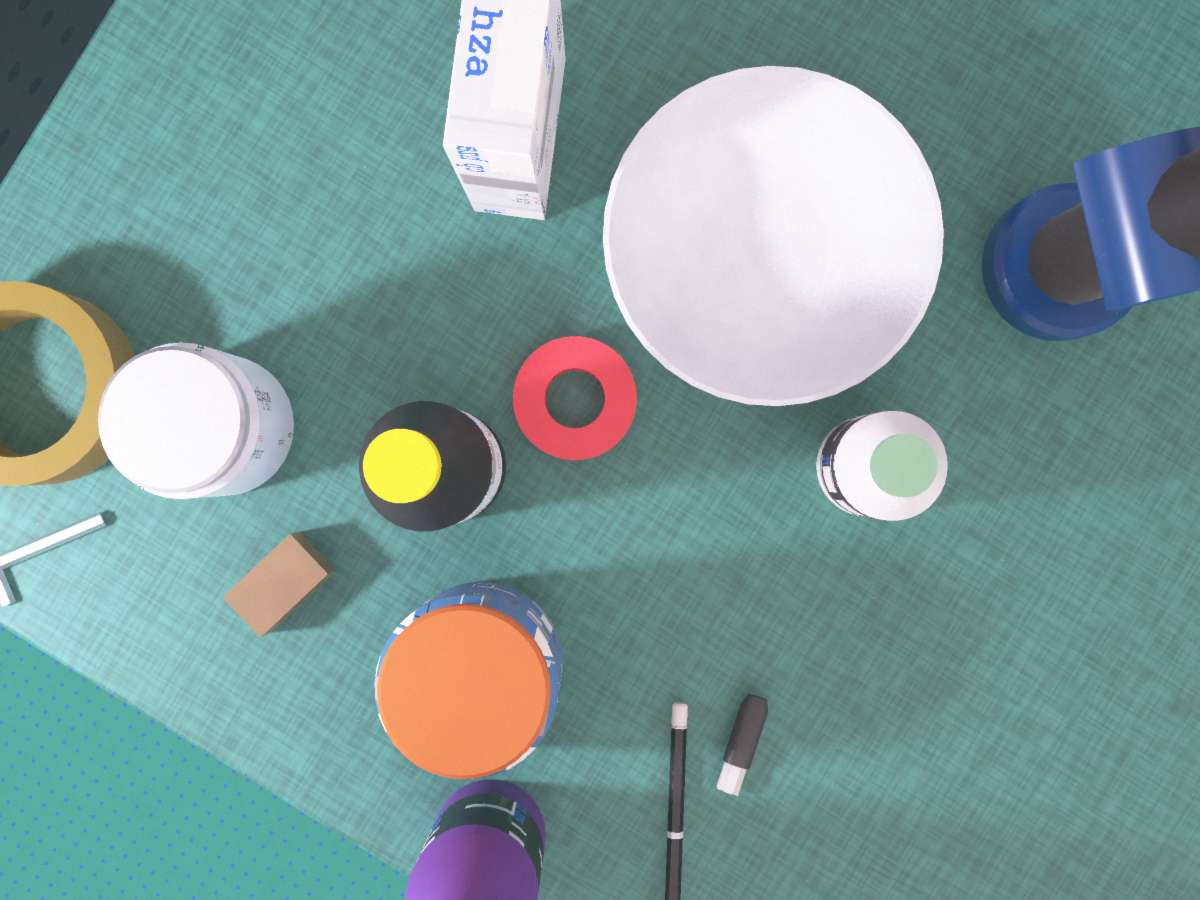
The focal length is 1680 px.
How far away from the viewer does the bottle at 882,465 sit (centimeters)? 79.1
How far away from the viewer does pixel 90,432 sit (centimeters)? 86.0
How far away from the viewer does the box at 506,103 sit (centimeters)? 72.4
